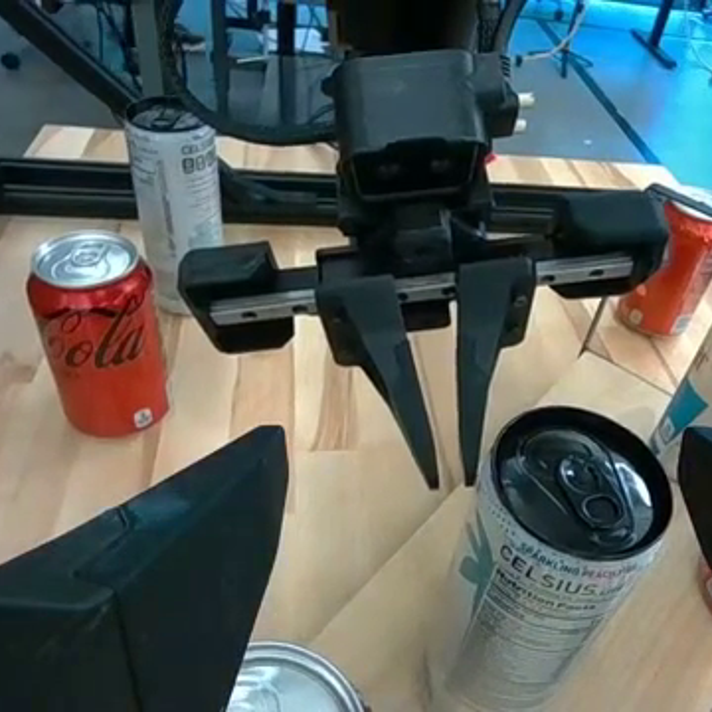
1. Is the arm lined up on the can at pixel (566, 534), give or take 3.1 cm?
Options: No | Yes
No
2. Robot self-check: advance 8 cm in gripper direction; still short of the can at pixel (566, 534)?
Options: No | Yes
No
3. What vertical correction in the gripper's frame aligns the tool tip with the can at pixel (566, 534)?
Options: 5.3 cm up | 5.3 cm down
5.3 cm down
